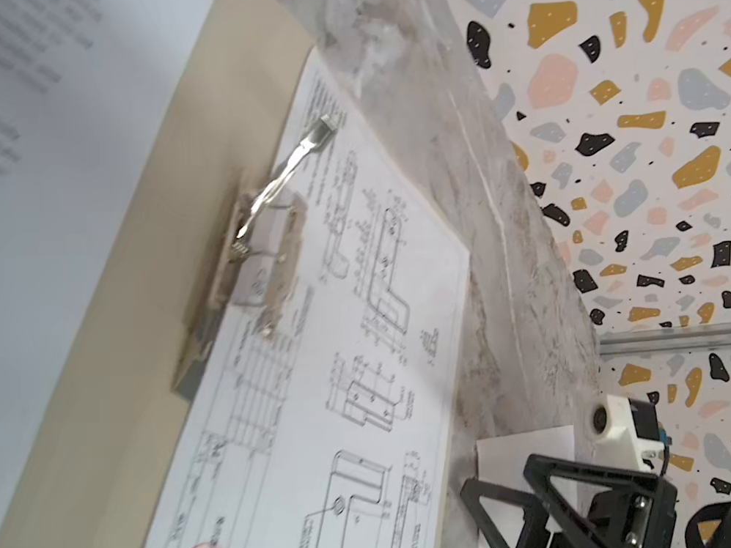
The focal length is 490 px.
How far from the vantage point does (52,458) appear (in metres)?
0.172

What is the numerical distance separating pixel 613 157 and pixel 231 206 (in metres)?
0.509

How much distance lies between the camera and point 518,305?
0.524 m

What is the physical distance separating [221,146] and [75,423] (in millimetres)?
127

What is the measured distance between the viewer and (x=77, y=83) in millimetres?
202

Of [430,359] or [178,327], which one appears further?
[430,359]

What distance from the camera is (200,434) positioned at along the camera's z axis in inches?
8.38

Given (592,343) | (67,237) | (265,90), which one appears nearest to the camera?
(67,237)

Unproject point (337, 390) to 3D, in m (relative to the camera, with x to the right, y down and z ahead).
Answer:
(-0.014, 0.063, 0.281)

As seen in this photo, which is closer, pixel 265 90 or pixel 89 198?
pixel 89 198

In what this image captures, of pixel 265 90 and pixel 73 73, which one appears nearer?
pixel 73 73

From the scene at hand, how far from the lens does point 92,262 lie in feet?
0.637

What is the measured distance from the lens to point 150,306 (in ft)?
0.679

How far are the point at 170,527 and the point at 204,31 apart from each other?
0.205 meters

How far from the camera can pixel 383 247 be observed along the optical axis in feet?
1.114

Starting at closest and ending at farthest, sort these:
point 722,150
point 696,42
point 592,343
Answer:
point 696,42 → point 722,150 → point 592,343

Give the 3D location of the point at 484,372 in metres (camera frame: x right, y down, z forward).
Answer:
(0.111, 0.086, 0.438)

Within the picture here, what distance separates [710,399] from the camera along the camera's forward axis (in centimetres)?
71.6

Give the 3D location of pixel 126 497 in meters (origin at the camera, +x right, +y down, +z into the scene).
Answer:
(-0.086, 0.077, 0.187)

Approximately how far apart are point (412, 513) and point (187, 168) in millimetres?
236

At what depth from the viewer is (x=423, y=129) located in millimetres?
410

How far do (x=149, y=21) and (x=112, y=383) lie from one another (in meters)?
0.142

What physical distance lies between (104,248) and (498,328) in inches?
14.40
